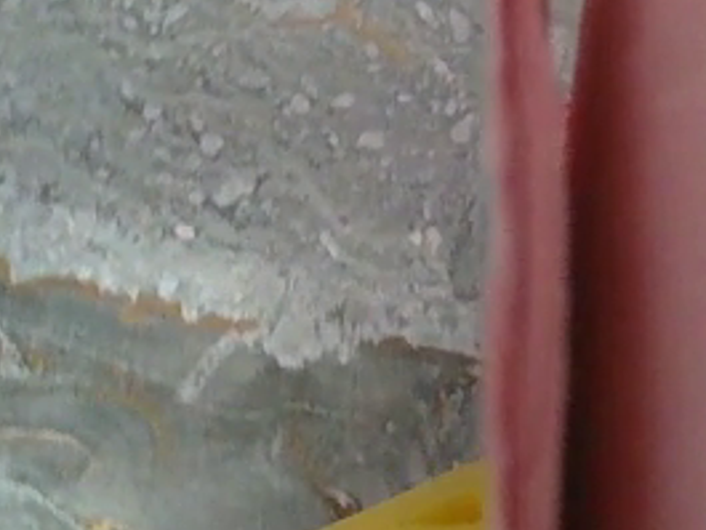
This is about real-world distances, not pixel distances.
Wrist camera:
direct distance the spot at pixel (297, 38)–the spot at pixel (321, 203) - 2.6 centimetres.
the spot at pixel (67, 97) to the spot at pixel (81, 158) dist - 0.9 centimetres.
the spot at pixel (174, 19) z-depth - 15.8 centimetres.
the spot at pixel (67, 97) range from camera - 15.5 centimetres.
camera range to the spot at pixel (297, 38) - 16.3 centimetres.
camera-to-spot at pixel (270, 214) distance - 16.5 centimetres.
